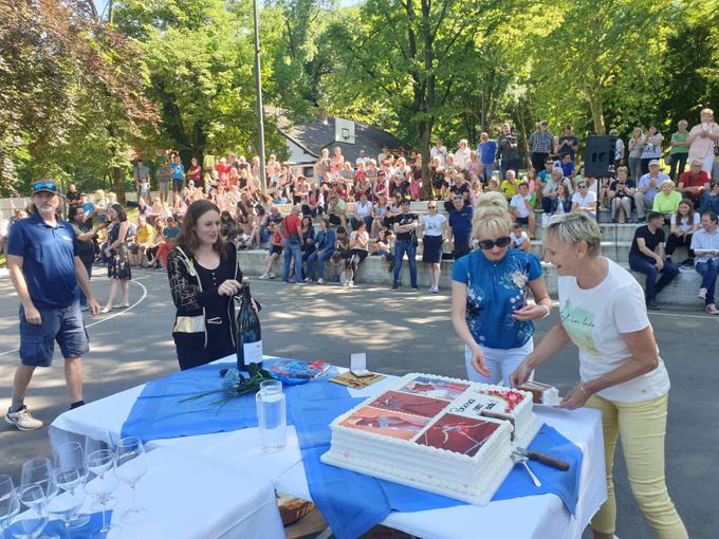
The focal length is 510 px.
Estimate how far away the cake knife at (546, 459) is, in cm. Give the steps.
Edges: (516, 450), (569, 468)
True size across the line of sight ≈ 19.2 cm
Size in the image = √((569 - 516)² + (468 - 450)²) = 56 px
Depth = focal length × true size / size in the image = 510 × 19.2 / 56 = 174.9 cm
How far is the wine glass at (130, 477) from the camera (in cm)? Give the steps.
Edges: (130, 437), (130, 517)
True size across the line of sight ≈ 26.8 cm
Size in the image = 517 - 437 = 80 px
Depth = focal length × true size / size in the image = 510 × 26.8 / 80 = 170.8 cm
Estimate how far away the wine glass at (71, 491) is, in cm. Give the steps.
Edges: (63, 443), (71, 529)
True size across the line of sight ≈ 31.2 cm
Size in the image = √((71 - 63)² + (529 - 443)²) = 86 px
Depth = focal length × true size / size in the image = 510 × 31.2 / 86 = 185.0 cm
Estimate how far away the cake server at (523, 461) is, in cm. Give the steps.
Edges: (513, 452), (541, 485)
True size across the line of sight ≈ 14.7 cm
Size in the image = √((541 - 513)² + (485 - 452)²) = 43 px
Depth = focal length × true size / size in the image = 510 × 14.7 / 43 = 174.3 cm
